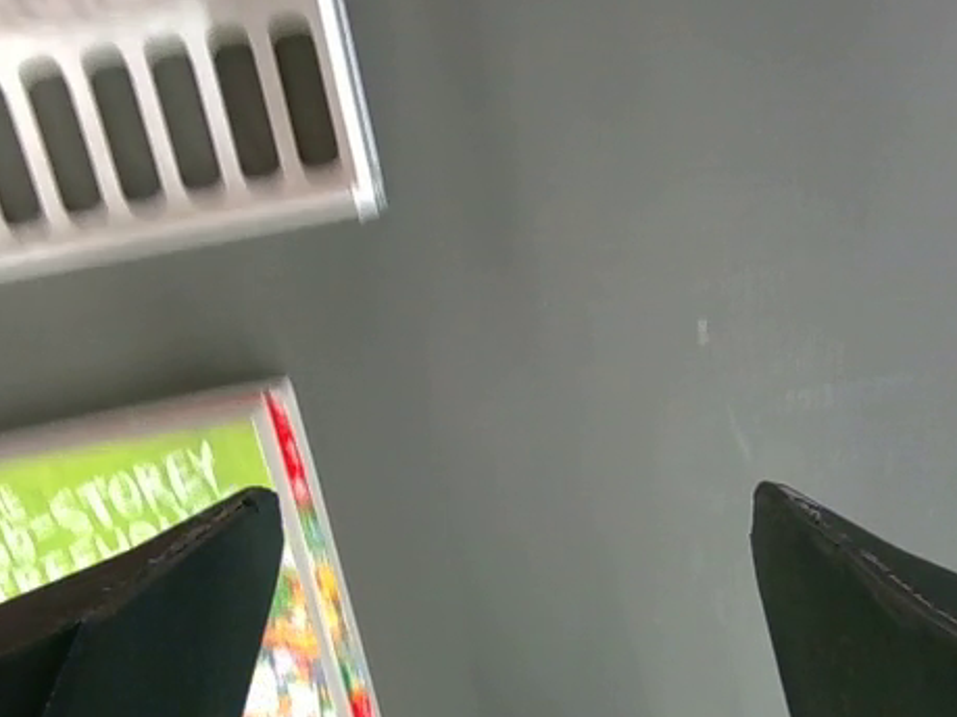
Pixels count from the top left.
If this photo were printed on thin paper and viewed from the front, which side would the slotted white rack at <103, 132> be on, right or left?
left

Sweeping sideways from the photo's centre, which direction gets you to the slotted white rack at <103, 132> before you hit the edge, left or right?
left

